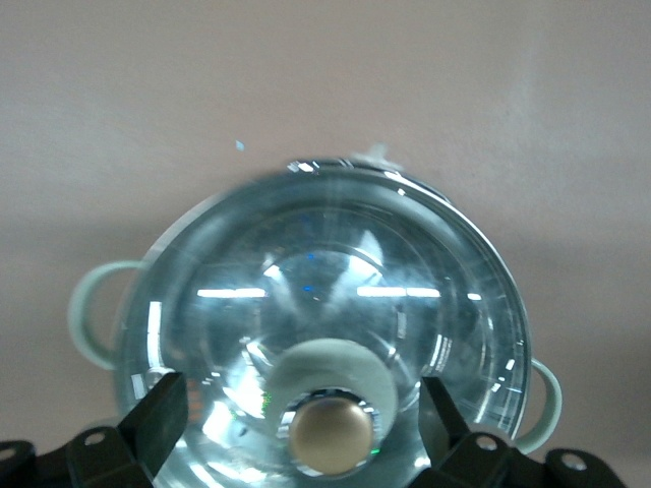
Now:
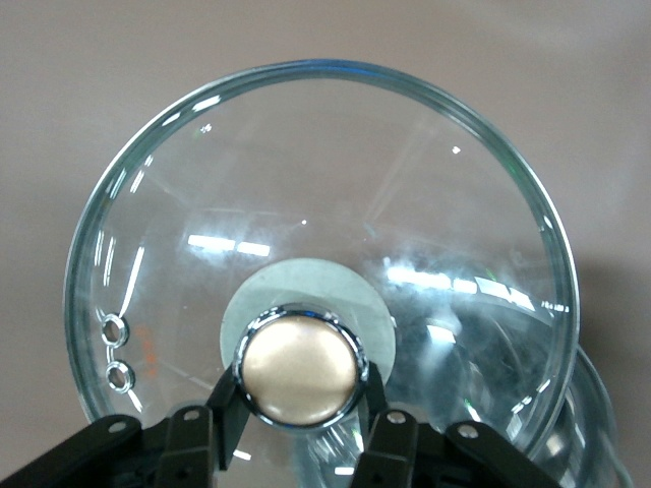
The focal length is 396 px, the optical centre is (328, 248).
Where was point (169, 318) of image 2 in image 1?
out of view
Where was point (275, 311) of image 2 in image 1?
moved
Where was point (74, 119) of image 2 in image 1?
out of view
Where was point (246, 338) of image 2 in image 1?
moved
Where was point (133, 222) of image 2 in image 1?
out of view
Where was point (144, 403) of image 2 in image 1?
out of view
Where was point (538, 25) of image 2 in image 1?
out of view
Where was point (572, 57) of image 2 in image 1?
out of view
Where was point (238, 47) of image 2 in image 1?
out of view
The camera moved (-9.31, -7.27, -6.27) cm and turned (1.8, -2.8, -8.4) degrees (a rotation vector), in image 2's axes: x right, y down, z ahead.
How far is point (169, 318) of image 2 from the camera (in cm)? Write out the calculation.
In image 1: out of view, so can't triangulate
Depth by eye ≈ 19.9 cm
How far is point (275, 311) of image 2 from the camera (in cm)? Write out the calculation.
In image 1: it moved, so can't triangulate
Depth by eye ≈ 13.8 cm
